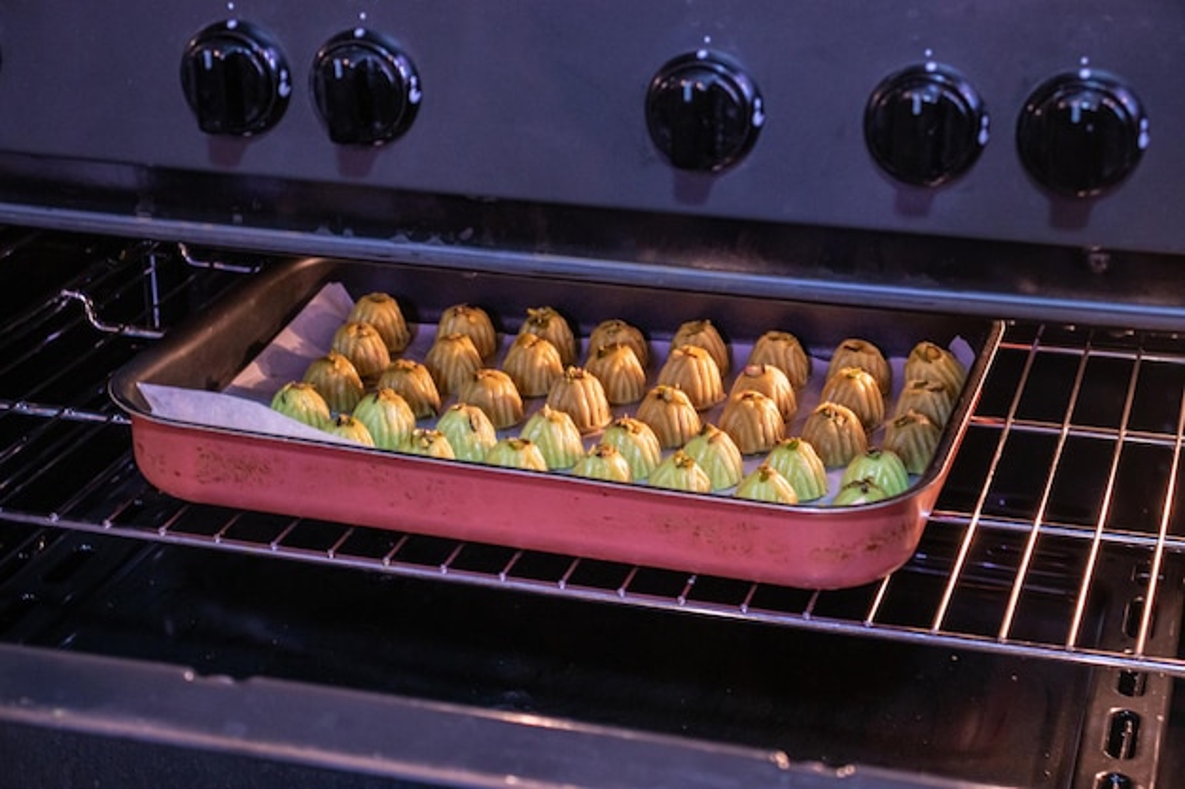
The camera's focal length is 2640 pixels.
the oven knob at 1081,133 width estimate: 0.045 m
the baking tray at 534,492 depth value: 1.168 m
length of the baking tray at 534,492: 0.374 m
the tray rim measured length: 0.386 m
